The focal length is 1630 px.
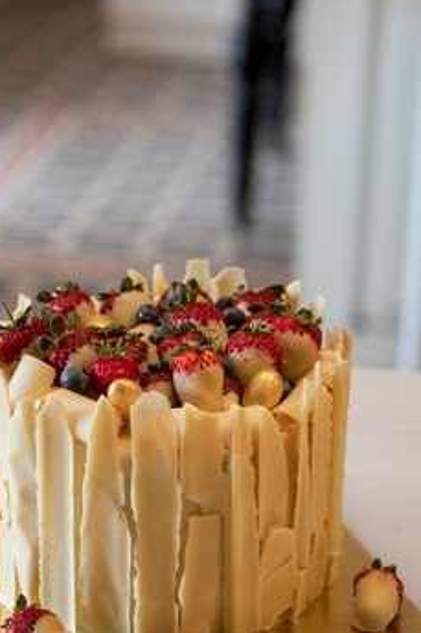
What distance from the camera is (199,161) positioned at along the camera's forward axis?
17.8 feet

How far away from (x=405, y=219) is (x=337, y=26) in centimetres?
44

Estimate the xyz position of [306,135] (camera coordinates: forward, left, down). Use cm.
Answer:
(350, -20, -39)

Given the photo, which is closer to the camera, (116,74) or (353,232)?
(353,232)

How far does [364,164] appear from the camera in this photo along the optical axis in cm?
346

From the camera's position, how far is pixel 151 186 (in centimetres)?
514

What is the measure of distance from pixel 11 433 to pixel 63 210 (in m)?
3.75

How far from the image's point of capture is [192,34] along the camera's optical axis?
7.09m

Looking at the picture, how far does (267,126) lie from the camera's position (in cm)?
563

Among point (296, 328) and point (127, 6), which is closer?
point (296, 328)

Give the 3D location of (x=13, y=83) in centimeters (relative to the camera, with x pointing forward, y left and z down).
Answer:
(635, 77, -91)

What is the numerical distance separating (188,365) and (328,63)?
2.34 meters

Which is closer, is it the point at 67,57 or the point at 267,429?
the point at 267,429

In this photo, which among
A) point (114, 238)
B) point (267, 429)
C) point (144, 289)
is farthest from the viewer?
point (114, 238)

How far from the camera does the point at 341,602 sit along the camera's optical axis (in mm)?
1220

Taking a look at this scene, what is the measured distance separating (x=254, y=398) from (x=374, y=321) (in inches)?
92.6

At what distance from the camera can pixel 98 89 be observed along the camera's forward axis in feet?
20.9

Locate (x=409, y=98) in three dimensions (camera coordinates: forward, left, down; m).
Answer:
(3.42, -0.42, -0.46)

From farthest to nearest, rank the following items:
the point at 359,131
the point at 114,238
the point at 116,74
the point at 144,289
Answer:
the point at 116,74 → the point at 114,238 → the point at 359,131 → the point at 144,289

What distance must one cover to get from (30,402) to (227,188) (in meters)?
4.05

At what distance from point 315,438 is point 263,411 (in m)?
0.06

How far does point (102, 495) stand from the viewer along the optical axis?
111cm

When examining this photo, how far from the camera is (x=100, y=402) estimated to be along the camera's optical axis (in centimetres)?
110
